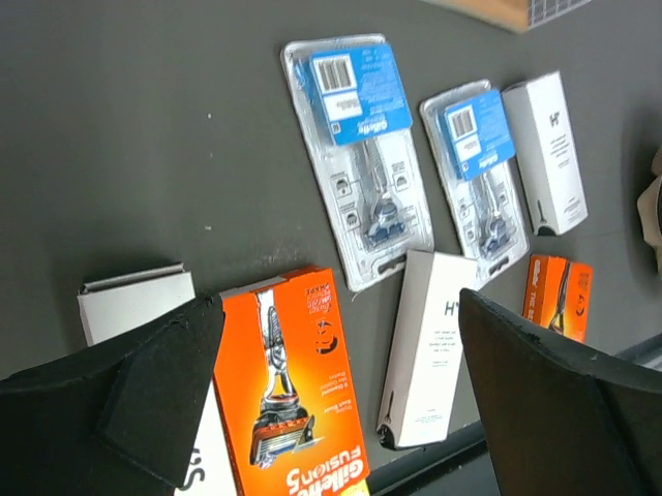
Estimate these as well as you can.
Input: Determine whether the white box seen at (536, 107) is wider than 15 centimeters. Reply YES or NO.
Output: NO.
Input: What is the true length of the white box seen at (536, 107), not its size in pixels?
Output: 16.4 centimeters.
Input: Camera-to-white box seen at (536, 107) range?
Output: 41.0 centimeters.
